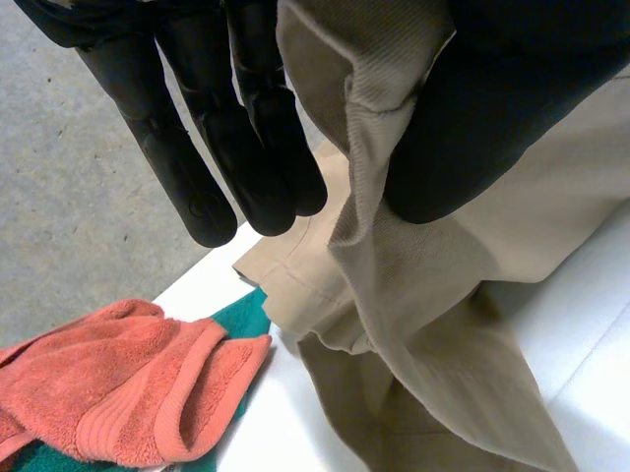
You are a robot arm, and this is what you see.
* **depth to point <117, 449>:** 0.22m
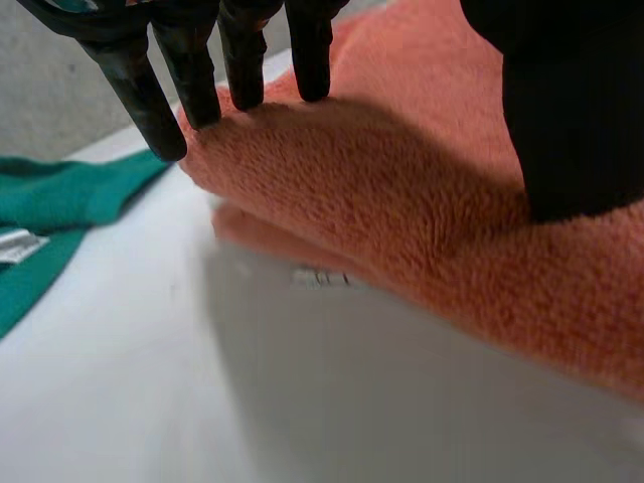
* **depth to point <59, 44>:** 0.53m
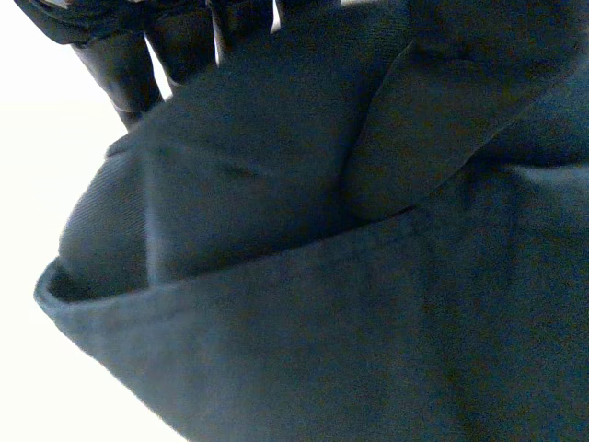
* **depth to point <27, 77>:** 0.48m
